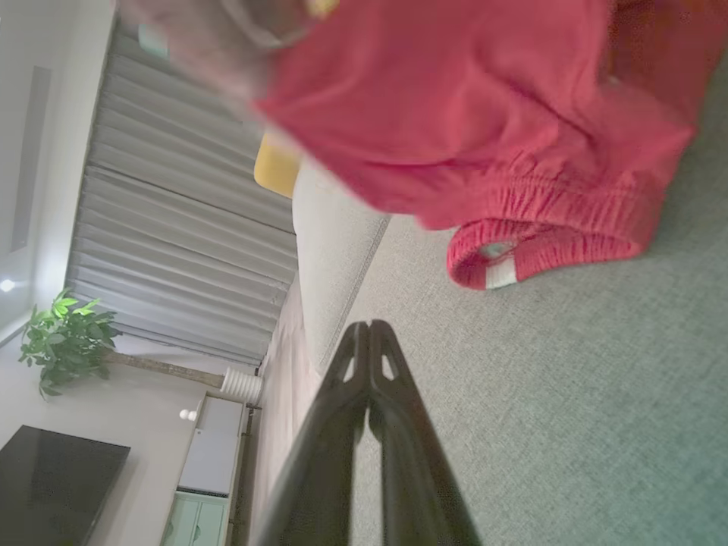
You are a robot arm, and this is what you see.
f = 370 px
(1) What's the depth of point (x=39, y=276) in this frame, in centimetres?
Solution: 333.3 centimetres
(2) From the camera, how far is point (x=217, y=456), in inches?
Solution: 98.6 inches
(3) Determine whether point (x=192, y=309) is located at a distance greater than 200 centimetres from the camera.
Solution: Yes
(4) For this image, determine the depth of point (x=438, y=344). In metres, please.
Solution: 0.225 metres
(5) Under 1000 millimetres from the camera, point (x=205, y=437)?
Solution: No
